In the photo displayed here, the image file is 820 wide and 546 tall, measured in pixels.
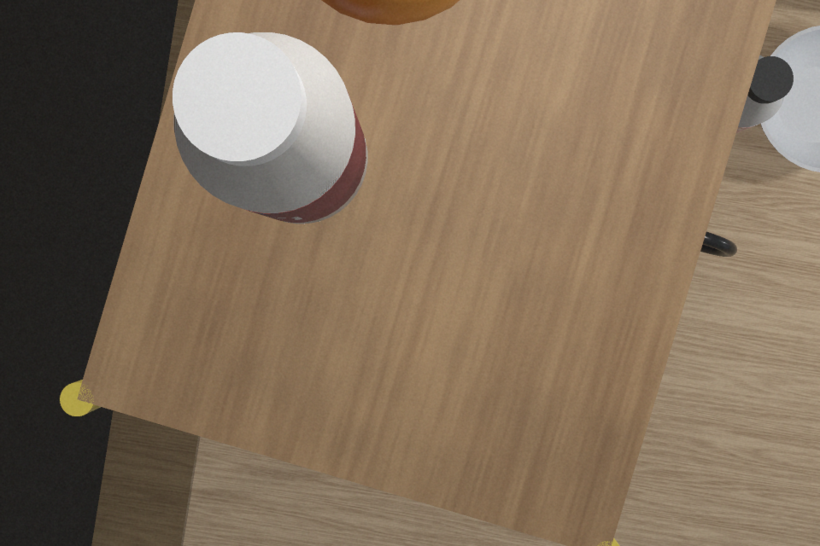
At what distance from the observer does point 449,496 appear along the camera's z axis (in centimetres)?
40.7

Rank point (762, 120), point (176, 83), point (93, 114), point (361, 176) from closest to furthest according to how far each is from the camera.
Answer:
point (176, 83), point (361, 176), point (762, 120), point (93, 114)

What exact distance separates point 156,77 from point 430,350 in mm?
1445

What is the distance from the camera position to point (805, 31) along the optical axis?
2.803 ft

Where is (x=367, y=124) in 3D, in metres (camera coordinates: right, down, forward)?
(-0.015, -0.055, 0.406)

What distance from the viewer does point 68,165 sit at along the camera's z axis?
1391 millimetres

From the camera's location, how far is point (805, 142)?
887 millimetres

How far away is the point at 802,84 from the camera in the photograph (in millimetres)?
887

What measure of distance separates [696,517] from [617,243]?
0.554 m

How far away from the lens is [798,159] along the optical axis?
86.7 centimetres

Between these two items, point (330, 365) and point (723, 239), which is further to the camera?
point (723, 239)

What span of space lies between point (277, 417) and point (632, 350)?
133 mm

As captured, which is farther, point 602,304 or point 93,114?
point 93,114

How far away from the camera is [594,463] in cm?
40.7

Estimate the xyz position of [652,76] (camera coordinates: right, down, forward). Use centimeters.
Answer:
(8.9, -7.2, 40.5)

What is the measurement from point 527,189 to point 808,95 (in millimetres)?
566

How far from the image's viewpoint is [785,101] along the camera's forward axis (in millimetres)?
887
